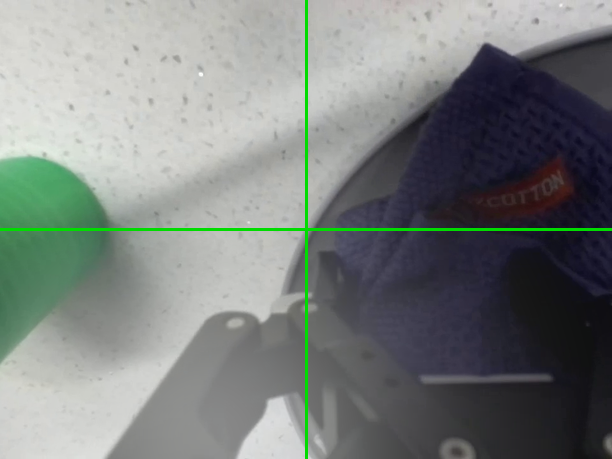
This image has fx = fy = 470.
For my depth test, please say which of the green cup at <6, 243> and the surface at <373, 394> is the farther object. green cup at <6, 243>
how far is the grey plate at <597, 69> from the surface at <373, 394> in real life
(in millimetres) 121
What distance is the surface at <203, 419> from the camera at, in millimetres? 88
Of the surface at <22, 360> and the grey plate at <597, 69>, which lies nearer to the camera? grey plate at <597, 69>
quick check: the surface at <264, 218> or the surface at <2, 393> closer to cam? surface at <264, 218>
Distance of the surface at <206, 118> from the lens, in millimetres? 179
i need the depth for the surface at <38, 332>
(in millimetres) 249
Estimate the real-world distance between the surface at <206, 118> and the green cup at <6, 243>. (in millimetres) 78
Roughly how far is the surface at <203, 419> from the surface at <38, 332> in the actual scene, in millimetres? 200
